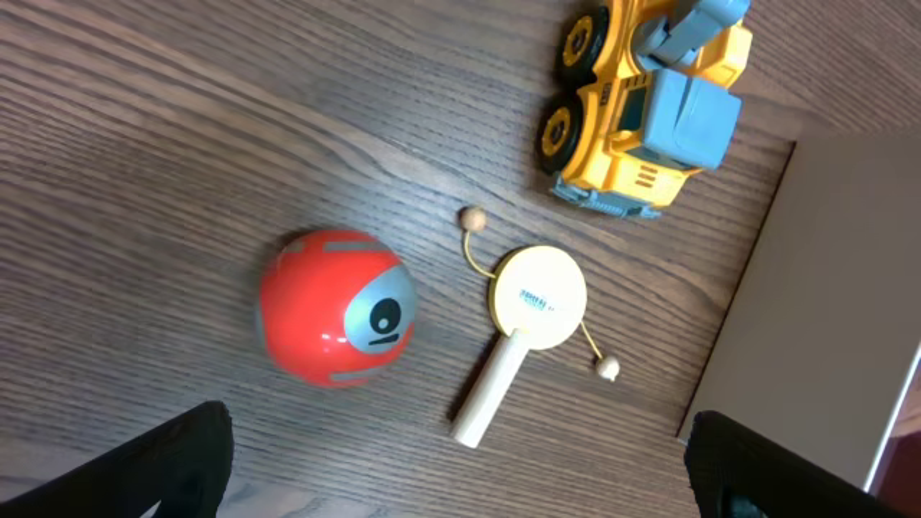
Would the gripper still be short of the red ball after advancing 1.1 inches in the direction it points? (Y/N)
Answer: Y
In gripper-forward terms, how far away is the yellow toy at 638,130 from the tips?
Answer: 4.3 inches
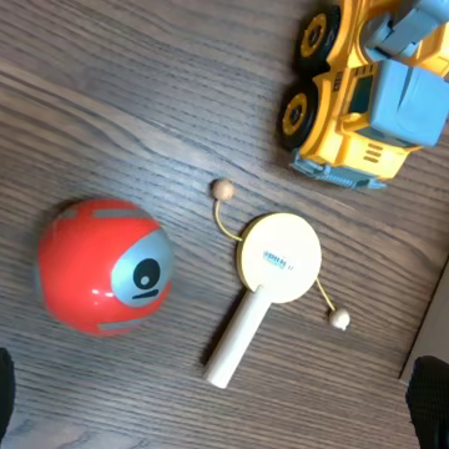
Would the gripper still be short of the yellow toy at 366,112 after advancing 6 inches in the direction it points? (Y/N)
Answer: N
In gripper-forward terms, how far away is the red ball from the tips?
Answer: 2.4 inches
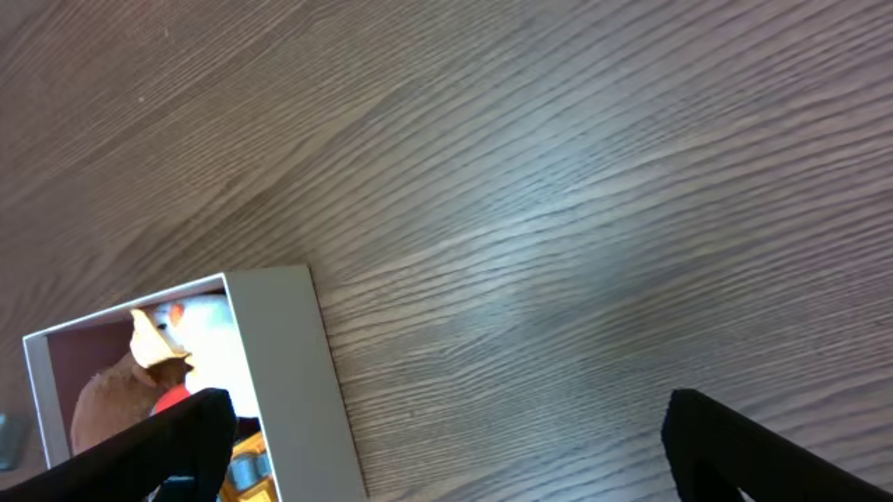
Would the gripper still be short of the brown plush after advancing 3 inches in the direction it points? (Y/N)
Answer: Y
